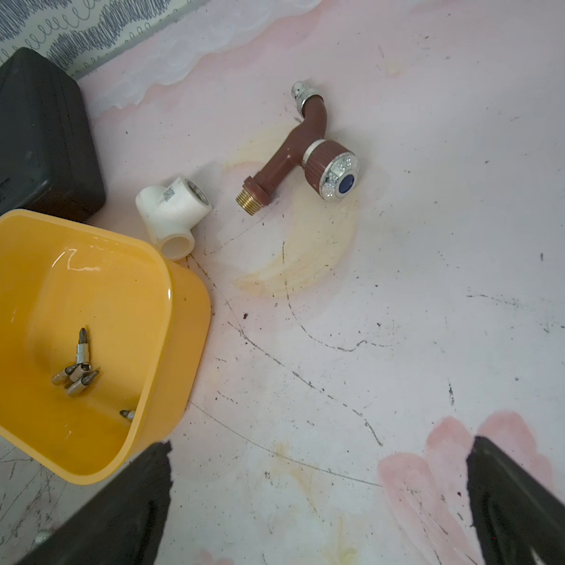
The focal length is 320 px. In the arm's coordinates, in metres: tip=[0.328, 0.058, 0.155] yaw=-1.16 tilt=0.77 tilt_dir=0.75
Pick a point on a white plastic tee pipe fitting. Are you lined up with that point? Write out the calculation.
White plastic tee pipe fitting: at (176, 206)
Where the gripper would land if lowered straight down: (377, 403)
Error right in the image ≈ -0.160 m
Error up in the image ≈ 0.146 m
Image right, in the arm's axes = (cos(yaw), sin(yaw)) = (cos(-1.16), sin(-1.16)) = (0.399, -0.917)
Image up, in the arm's axes = (-sin(yaw), cos(yaw)) = (0.917, 0.399)
Move = error right × image right + error up × image up = -0.160 × (0.399, -0.917) + 0.146 × (0.917, 0.399) = (0.070, 0.205) m
Goal = tip + move = (0.328, 0.058) + (0.070, 0.205) = (0.398, 0.263) m
Length of the move = √(0.070² + 0.205²) = 0.217 m
Lined up (within 0.02 m)? 0.217 ≥ 0.02, so no
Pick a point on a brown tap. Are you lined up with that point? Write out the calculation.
Brown tap: at (330, 163)
Where the gripper would land if lowered straight down: (377, 403)
Error right in the image ≈ -0.021 m
Error up in the image ≈ 0.155 m
Image right, in the arm's axes = (cos(yaw), sin(yaw)) = (cos(-1.16), sin(-1.16)) = (0.399, -0.917)
Image up, in the arm's axes = (-sin(yaw), cos(yaw)) = (0.917, 0.399)
Move = error right × image right + error up × image up = -0.021 × (0.399, -0.917) + 0.155 × (0.917, 0.399) = (0.134, 0.081) m
Goal = tip + move = (0.328, 0.058) + (0.134, 0.081) = (0.462, 0.139) m
Length of the move = √(0.134² + 0.081²) = 0.157 m
Lined up (within 0.02 m)? 0.157 ≥ 0.02, so no
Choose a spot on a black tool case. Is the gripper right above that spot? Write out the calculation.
Black tool case: at (20, 159)
Where the gripper would land if lowered straight down: (377, 403)
Error right in the image ≈ -0.326 m
Error up in the image ≈ 0.200 m
Image right, in the arm's axes = (cos(yaw), sin(yaw)) = (cos(-1.16), sin(-1.16)) = (0.399, -0.917)
Image up, in the arm's axes = (-sin(yaw), cos(yaw)) = (0.917, 0.399)
Move = error right × image right + error up × image up = -0.326 × (0.399, -0.917) + 0.200 × (0.917, 0.399) = (0.053, 0.379) m
Goal = tip + move = (0.328, 0.058) + (0.053, 0.379) = (0.381, 0.437) m
Length of the move = √(0.053² + 0.379²) = 0.383 m
Lined up (within 0.02 m)? 0.383 ≥ 0.02, so no
